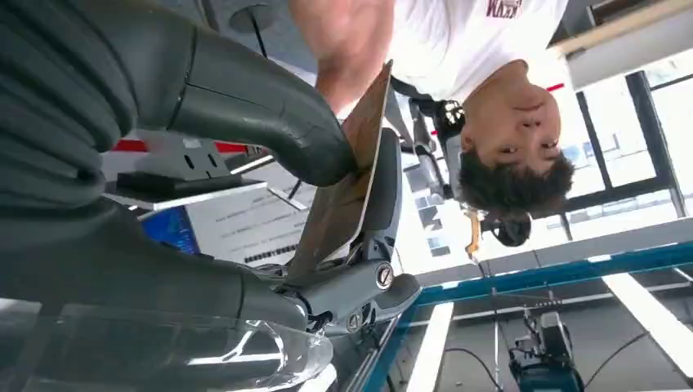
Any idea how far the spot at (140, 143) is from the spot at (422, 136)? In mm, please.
I get 1440 millimetres.
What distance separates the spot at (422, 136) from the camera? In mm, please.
About 2028 millimetres from the camera.
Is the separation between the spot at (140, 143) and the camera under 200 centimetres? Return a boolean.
true
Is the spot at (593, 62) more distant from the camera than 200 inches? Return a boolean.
false
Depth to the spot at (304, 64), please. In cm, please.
The spot at (304, 64) sits about 323.4 centimetres away.
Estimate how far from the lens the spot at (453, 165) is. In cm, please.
It's 183.5 centimetres away.
